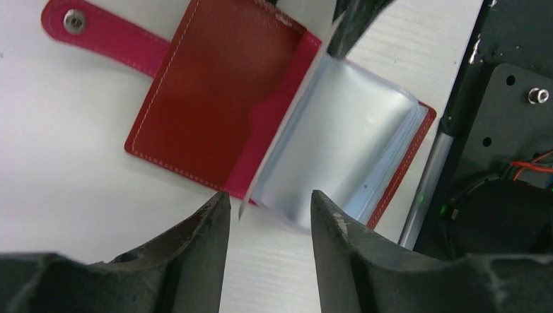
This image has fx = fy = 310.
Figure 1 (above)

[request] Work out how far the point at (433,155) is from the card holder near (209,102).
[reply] 14.8 cm
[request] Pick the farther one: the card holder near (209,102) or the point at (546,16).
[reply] the point at (546,16)
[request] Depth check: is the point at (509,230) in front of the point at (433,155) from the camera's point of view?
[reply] yes
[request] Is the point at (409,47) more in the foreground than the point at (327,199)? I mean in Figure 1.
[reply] no
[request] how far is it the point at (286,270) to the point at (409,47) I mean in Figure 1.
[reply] 16.3 cm
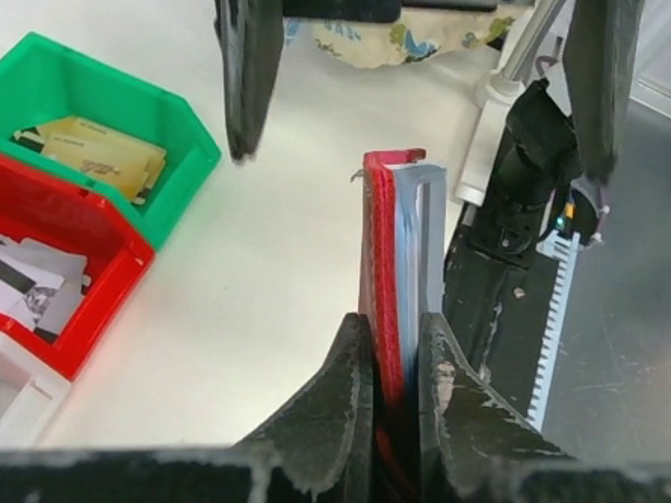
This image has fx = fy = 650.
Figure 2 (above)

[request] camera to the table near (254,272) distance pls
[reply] 59.0 cm
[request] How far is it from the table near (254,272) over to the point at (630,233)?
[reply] 43.0 cm
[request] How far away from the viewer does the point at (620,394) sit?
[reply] 60.2 cm
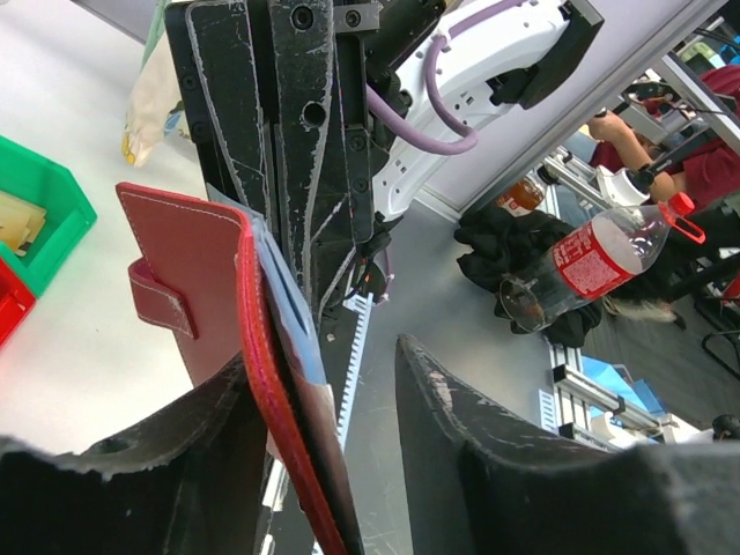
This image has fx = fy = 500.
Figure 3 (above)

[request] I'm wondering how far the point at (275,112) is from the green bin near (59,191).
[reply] 43.1 cm
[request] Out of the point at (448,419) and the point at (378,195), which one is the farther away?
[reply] the point at (378,195)
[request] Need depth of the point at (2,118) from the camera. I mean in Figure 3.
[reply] 55.4 cm
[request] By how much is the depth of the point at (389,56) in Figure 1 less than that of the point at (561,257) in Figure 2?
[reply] 48.7 cm
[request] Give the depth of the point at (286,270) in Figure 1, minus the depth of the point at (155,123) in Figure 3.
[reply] -24.1 cm
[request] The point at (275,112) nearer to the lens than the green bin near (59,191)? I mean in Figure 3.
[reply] yes
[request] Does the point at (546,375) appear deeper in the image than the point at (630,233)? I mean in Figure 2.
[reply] no
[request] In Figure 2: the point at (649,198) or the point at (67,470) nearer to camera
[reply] the point at (67,470)
